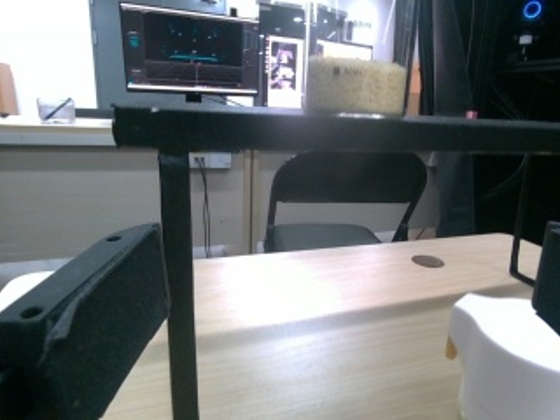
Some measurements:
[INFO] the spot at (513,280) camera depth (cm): 50.5
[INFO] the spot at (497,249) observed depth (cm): 62.6
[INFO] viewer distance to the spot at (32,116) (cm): 399.3
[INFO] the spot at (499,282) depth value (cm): 50.0
